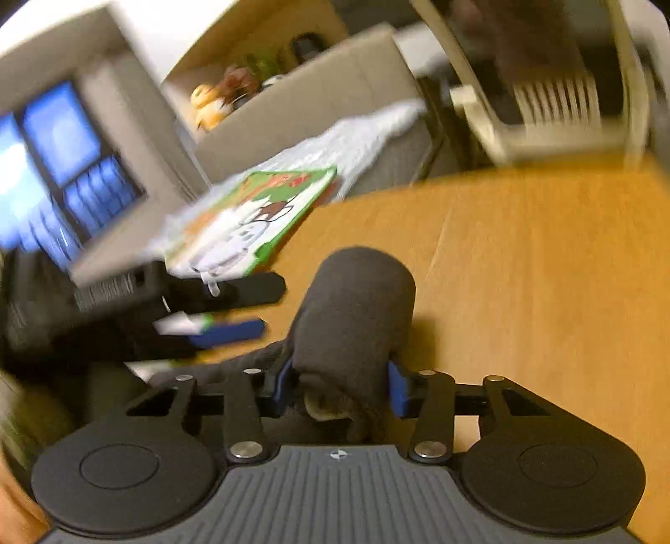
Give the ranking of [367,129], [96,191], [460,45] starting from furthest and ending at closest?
[96,191]
[367,129]
[460,45]

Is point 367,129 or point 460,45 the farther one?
point 367,129

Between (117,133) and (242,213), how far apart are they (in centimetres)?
209.1

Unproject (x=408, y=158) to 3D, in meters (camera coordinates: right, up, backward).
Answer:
(0.216, 0.399, -0.908)

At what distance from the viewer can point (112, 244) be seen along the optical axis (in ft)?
6.59

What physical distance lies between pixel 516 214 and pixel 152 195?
104.33 inches

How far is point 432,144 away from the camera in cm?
114.5

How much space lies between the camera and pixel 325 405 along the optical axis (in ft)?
0.39

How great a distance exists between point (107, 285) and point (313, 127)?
147.3 cm

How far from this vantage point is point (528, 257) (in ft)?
0.79

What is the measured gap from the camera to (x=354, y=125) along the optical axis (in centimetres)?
113.1

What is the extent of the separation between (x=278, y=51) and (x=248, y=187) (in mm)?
1319

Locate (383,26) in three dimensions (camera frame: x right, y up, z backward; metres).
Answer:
(0.221, 1.314, -1.177)

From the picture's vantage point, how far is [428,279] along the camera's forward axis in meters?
0.28

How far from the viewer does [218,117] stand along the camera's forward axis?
175.1cm

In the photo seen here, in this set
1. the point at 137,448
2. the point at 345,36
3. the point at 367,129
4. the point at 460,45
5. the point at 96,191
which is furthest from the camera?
the point at 96,191

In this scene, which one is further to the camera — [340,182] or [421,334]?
[340,182]

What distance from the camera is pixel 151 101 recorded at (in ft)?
5.77

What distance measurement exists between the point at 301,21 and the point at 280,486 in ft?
6.97

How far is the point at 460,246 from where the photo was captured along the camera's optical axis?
0.966 feet

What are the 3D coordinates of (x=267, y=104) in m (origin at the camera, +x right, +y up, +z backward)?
(-0.369, 0.938, -1.398)

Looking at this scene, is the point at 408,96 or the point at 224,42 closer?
the point at 408,96

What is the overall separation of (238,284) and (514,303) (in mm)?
198
